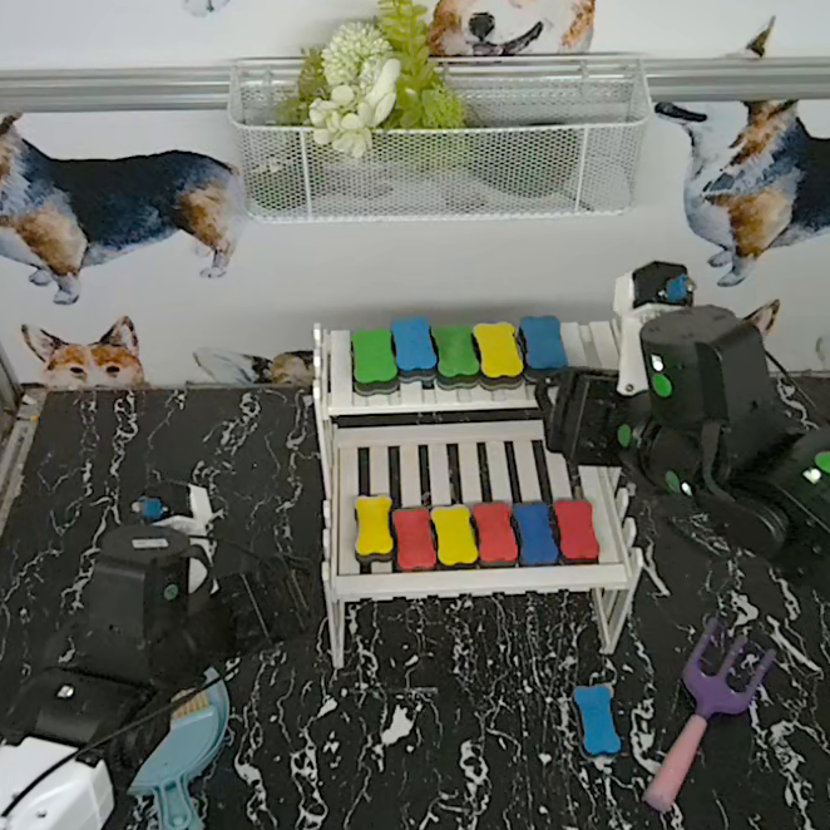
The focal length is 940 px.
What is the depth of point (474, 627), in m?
1.011
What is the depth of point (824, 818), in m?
0.875
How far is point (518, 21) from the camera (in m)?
0.928
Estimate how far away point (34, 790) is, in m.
0.516
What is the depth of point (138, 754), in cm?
57.4
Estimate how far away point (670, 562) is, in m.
1.072
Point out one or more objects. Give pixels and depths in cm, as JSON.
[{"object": "blue eraser", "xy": [599, 735], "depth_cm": 92.0}, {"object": "yellow eraser", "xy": [372, 513], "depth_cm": 92.3}, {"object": "blue eraser bottom shelf", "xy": [537, 544], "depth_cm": 89.6}, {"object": "green fern white flowers", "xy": [359, 74], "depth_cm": 81.5}, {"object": "purple toy rake pink handle", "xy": [730, 687], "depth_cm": 95.9}]
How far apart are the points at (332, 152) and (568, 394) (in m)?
0.352
